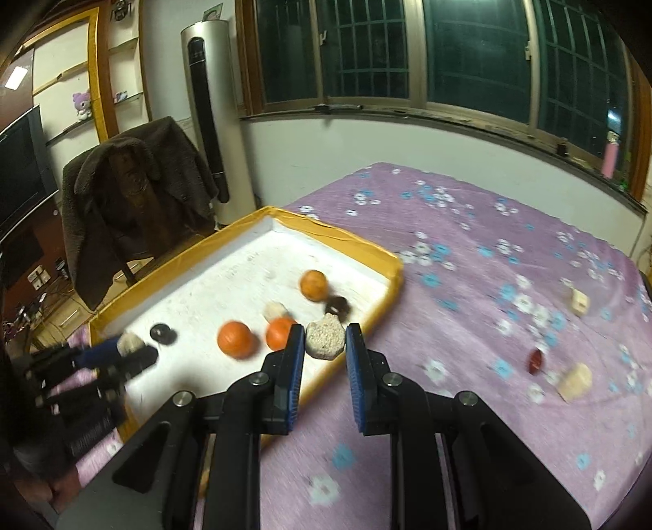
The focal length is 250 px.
[INFO] the spot at (254, 416)/the purple flowered bed at (468, 252) farther from lens: The purple flowered bed at (468, 252)
[INFO] the spot at (314, 260) depth (from camera): 31.9cm
[INFO] the spot at (327, 73) range from camera: 122.8cm
[INFO] the spot at (315, 98) depth estimate: 136.0cm
